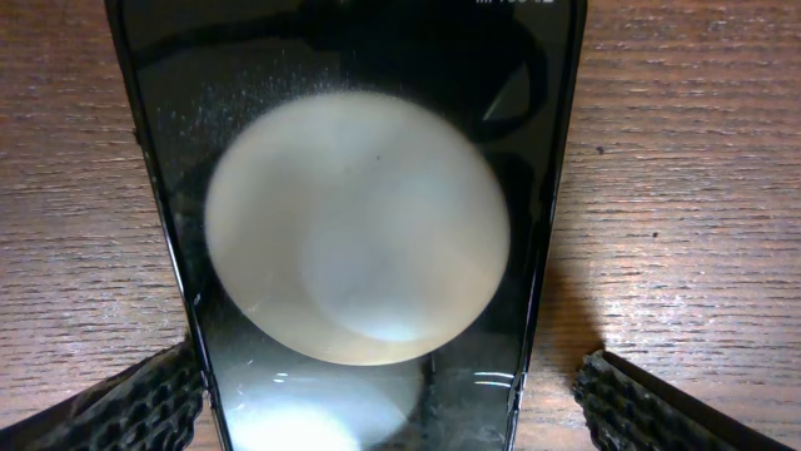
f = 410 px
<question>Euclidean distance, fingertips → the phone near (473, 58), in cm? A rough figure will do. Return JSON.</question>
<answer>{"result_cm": 7}</answer>
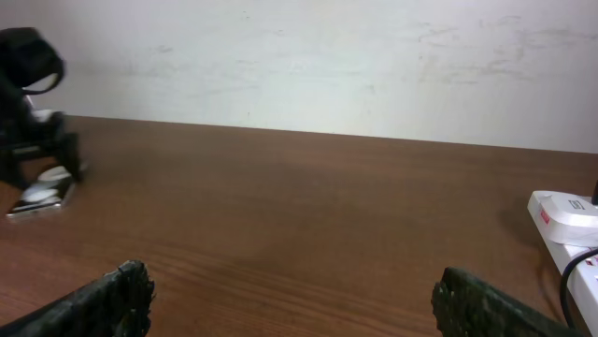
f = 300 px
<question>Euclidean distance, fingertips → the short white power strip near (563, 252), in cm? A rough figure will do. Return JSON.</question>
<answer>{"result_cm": 33}</answer>
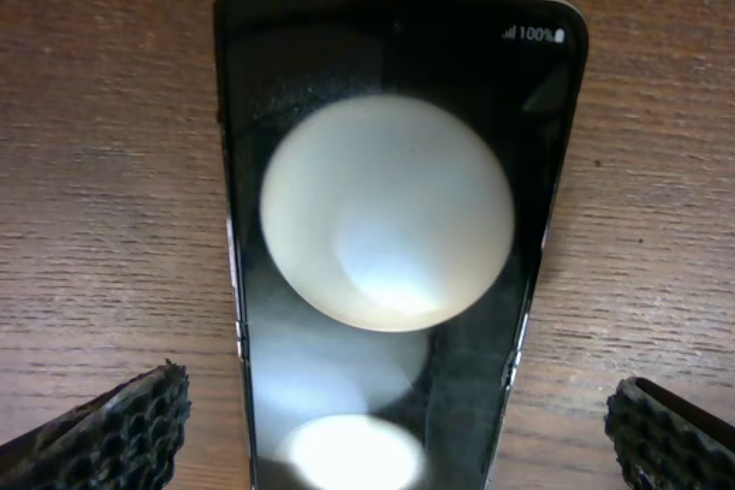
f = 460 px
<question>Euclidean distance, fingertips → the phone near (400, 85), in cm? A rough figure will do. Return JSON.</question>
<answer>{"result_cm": 6}</answer>
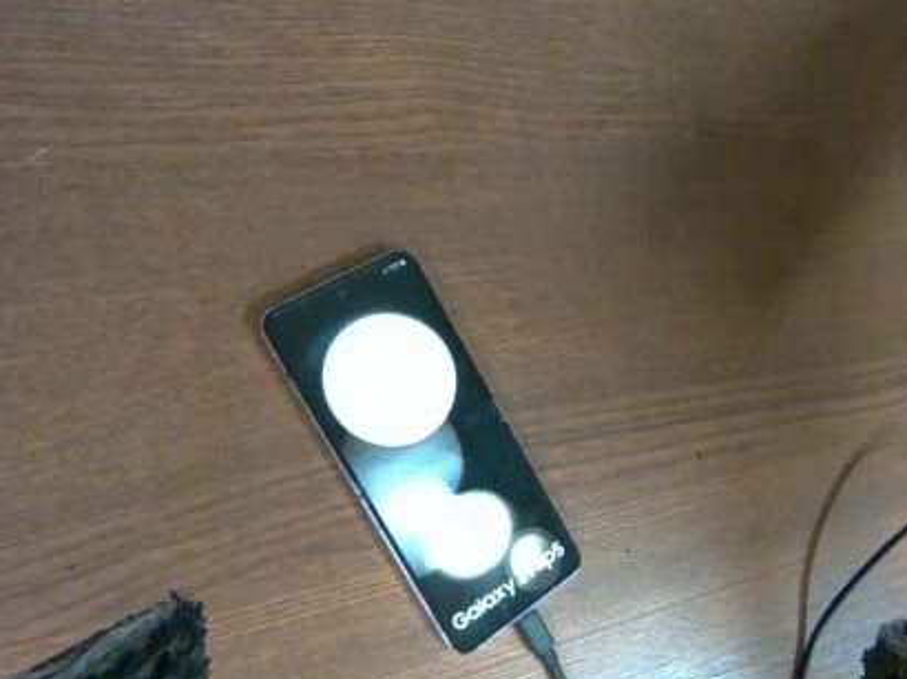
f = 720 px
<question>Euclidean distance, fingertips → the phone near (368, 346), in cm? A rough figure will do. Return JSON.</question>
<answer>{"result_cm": 23}</answer>
